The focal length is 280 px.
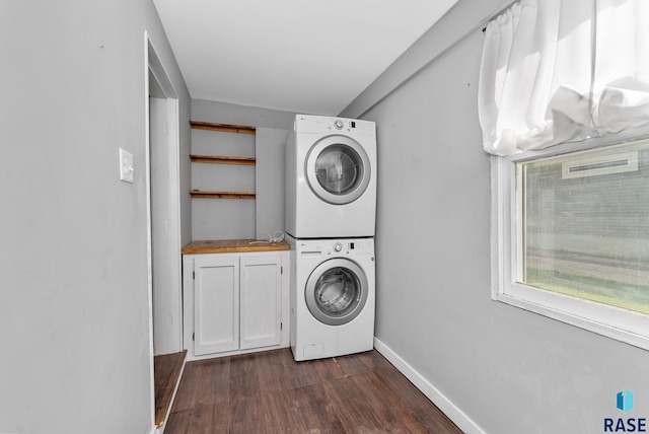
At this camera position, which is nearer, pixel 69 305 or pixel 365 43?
pixel 69 305

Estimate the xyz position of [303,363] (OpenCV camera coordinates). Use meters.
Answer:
(-0.17, 1.19, 2.24)

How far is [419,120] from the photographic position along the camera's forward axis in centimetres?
192

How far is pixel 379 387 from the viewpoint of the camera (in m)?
1.91

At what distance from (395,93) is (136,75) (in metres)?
1.74

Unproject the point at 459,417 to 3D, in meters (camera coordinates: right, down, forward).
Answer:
(0.76, 1.13, 1.55)

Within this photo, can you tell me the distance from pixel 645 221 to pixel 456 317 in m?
0.95

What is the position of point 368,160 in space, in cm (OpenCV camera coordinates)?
(38, -49, 238)

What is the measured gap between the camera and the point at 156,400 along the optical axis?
162 centimetres

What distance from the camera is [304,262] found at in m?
2.25

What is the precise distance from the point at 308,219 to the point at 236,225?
3.71ft

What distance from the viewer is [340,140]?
2291 mm

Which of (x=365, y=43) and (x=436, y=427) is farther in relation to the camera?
(x=365, y=43)

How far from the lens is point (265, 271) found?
7.87 ft

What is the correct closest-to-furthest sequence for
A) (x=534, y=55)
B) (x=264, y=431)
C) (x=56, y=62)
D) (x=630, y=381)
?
(x=56, y=62) → (x=630, y=381) → (x=534, y=55) → (x=264, y=431)

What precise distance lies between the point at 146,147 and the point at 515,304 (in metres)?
1.90

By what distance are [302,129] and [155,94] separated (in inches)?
42.6

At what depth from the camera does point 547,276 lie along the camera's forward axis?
1.20 meters

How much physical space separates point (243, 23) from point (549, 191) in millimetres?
1909

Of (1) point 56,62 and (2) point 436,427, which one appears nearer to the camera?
(1) point 56,62

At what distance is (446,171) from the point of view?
5.50 feet

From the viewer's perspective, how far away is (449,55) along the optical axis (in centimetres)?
164

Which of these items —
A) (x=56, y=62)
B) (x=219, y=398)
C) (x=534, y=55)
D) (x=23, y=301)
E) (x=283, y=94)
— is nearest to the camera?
(x=23, y=301)
